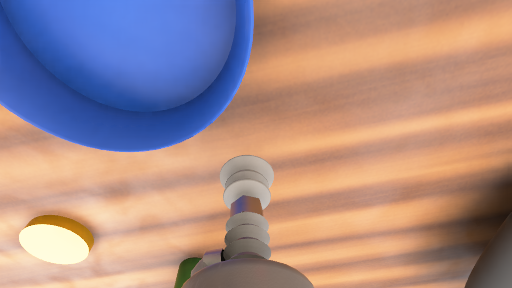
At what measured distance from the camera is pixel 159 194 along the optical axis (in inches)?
6.87

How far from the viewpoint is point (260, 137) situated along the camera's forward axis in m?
0.153

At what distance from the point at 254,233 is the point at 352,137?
92 millimetres

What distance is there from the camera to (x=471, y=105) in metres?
0.146

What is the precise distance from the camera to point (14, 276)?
21.9 cm

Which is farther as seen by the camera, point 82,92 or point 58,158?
point 58,158

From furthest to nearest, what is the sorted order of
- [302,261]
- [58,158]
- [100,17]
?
[302,261]
[58,158]
[100,17]

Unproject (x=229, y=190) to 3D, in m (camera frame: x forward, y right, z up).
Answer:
(0.109, -0.011, -0.019)

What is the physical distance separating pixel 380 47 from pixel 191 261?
191 millimetres

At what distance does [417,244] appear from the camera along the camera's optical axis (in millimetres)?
213

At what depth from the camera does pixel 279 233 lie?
0.200 meters

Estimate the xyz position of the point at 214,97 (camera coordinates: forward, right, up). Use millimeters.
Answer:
(114, -18, 20)

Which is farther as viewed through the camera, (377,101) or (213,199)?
(213,199)

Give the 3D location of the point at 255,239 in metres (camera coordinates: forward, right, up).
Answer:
(0.086, 0.000, -0.031)

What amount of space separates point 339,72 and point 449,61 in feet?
0.176

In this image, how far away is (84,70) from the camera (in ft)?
0.393

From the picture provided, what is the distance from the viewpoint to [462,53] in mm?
130

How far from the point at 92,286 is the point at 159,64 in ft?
0.708

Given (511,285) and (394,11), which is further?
(511,285)

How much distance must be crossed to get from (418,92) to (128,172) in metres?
0.170

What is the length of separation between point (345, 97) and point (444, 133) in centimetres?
6.6

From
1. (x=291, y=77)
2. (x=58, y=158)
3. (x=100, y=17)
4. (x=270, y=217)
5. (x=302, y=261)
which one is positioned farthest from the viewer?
(x=302, y=261)

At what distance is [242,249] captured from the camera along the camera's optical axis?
0.280ft
